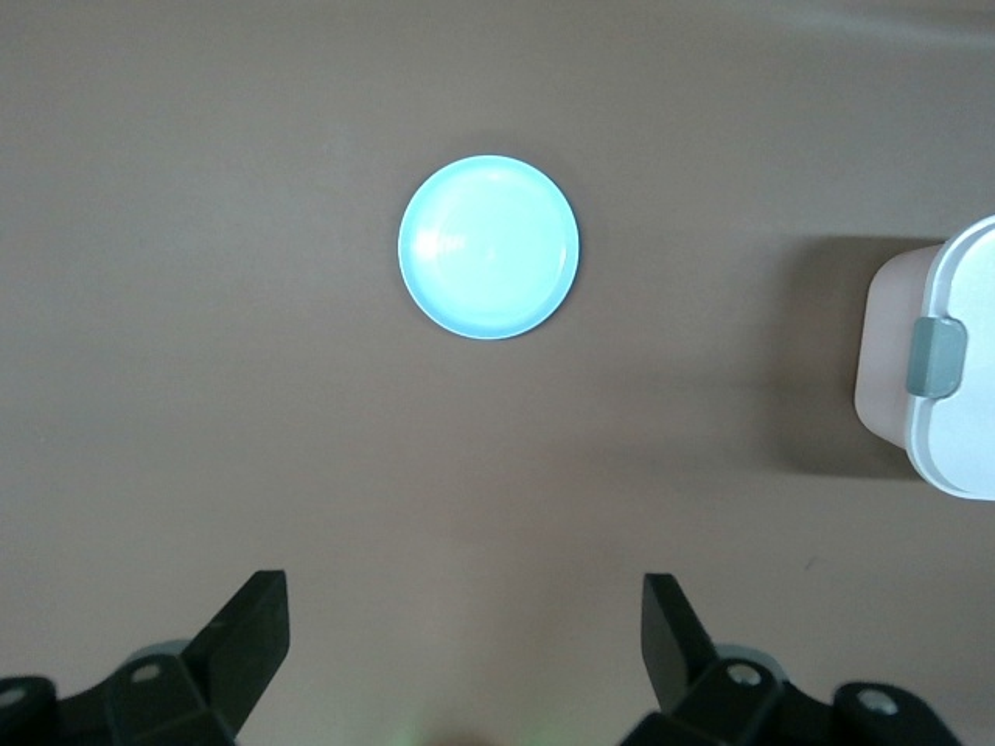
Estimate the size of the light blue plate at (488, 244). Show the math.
Actual span ~ 18.7 cm
Edge pixels: (488, 156), (488, 339)
Span in pixels = 339 - 156 = 183 px
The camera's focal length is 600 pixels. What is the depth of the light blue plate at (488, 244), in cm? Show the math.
Depth = focal length * actual span / span in pixels = 600 * 18.7 / 183 = 61.3 cm
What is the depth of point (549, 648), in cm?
70.1
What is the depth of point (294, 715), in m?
0.723
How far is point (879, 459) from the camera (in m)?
0.658
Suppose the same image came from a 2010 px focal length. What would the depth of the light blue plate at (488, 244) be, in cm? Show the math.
Depth = focal length * actual span / span in pixels = 2010 * 18.7 / 183 = 205.4 cm
